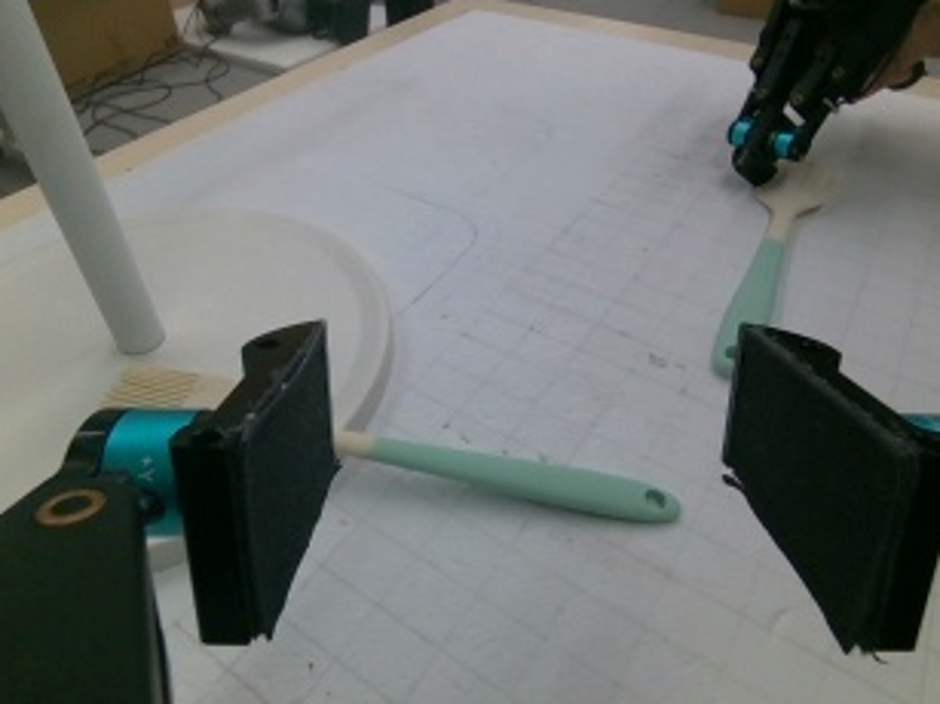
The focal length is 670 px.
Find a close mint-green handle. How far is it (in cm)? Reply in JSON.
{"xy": [598, 494], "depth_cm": 22.5}
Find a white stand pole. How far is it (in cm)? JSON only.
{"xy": [130, 319], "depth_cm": 26.2}
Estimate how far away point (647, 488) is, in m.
0.228
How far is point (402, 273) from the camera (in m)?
0.331
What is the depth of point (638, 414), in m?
0.261
